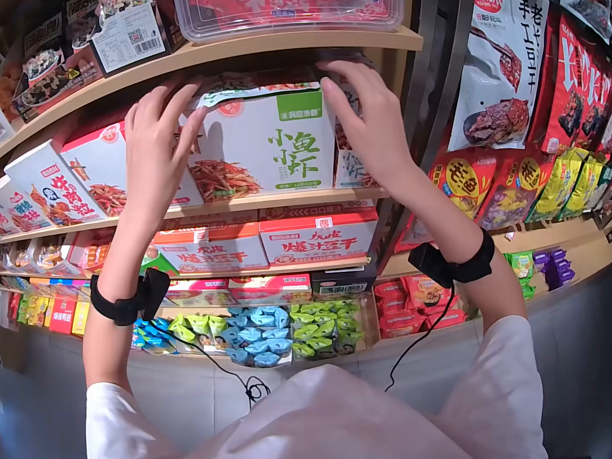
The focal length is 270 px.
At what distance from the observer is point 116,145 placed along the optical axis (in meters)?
0.247

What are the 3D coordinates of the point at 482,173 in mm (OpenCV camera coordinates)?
(407, -128, 501)

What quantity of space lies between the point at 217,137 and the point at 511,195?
740 mm

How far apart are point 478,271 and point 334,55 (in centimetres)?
33.9

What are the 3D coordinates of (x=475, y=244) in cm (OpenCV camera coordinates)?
(17.6, 1.5, 23.4)

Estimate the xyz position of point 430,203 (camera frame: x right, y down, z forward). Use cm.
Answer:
(11.9, -2.5, 23.3)

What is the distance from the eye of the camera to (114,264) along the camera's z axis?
0.216 m

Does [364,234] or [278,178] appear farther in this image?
[364,234]

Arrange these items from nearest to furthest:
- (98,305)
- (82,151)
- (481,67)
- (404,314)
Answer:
1. (98,305)
2. (82,151)
3. (481,67)
4. (404,314)

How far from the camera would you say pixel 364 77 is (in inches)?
7.97

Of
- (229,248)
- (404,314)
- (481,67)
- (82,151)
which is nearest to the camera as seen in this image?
(82,151)

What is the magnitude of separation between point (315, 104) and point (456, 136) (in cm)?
26.8

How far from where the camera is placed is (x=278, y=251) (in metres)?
0.490

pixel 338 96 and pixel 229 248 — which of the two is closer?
pixel 338 96

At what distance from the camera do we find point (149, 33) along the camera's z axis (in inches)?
5.97

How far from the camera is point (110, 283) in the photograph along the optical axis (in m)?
0.215

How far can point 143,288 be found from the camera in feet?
0.863

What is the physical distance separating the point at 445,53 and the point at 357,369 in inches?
61.24

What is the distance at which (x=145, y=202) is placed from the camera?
0.213m

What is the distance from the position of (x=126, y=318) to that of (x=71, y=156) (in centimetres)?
22.9

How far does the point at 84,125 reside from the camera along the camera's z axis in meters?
0.240

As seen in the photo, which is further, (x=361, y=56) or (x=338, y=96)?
(x=361, y=56)

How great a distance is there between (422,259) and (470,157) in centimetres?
35.4
